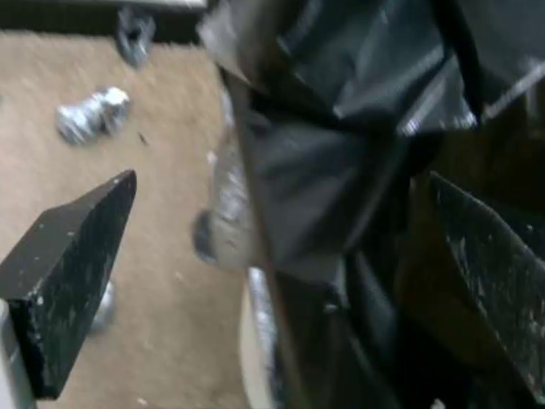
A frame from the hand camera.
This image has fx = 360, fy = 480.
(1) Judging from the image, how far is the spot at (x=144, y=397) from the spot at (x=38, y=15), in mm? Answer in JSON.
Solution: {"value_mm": 425}
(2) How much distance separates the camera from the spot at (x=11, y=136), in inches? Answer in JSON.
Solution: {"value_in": 16.8}
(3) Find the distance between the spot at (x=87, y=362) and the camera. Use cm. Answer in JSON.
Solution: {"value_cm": 35.5}
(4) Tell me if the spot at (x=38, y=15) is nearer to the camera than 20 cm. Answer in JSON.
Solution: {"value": false}
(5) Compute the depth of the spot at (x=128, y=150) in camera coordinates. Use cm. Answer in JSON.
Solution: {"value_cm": 45.6}
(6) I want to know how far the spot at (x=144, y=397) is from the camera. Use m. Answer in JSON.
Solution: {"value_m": 0.355}
